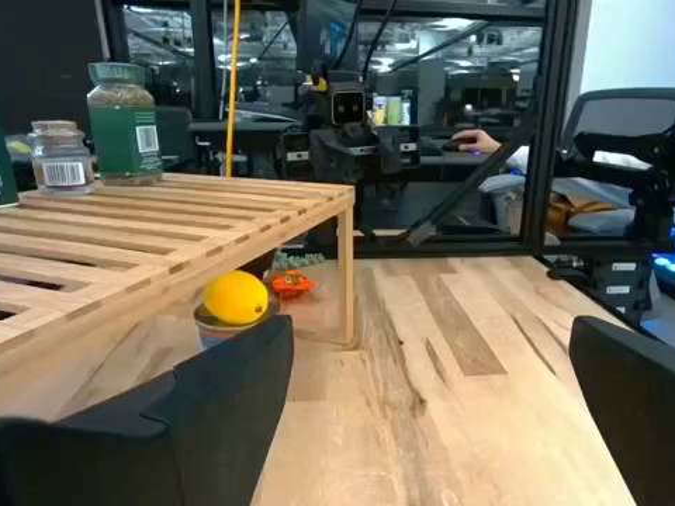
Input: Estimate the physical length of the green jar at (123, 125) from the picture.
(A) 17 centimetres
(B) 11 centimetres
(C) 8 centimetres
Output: (B)
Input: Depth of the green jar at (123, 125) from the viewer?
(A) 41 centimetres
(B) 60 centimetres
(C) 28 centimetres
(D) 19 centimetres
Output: (A)
